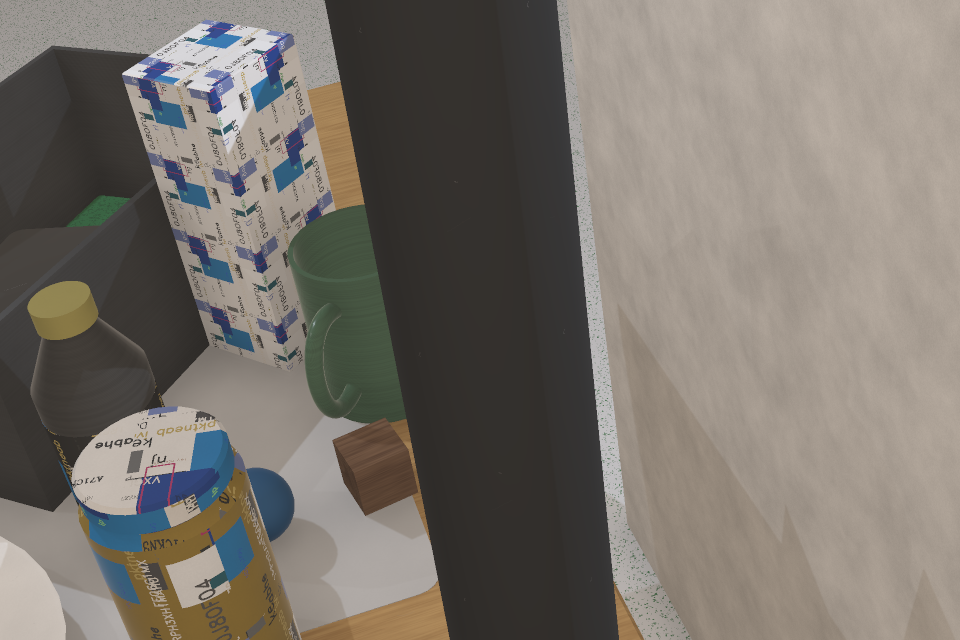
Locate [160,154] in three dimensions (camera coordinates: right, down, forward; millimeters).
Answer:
(-181, -94, 801)

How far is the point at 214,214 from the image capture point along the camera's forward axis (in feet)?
2.641

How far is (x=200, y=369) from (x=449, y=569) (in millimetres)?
575

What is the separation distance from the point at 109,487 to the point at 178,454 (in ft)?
0.101

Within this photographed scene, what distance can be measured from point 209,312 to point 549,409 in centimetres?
60.5

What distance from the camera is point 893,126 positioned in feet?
2.278

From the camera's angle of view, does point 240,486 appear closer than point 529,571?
No

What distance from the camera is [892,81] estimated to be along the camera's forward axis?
0.682 m

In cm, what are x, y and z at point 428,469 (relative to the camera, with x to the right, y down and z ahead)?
(-1.1, 3.2, 30.6)

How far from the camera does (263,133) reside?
0.786 metres

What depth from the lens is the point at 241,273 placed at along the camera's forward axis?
824 millimetres

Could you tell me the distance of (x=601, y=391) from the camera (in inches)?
69.02

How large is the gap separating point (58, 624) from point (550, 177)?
0.501 m

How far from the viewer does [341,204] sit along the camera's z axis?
1007 millimetres

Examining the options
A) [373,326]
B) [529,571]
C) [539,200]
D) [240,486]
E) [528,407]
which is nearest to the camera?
[539,200]

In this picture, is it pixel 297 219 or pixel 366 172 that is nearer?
pixel 366 172

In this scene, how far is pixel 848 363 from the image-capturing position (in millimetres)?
833

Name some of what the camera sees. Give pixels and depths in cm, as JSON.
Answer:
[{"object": "box", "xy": [235, 177], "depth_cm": 77.5}, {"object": "block", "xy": [375, 466], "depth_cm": 73.2}]
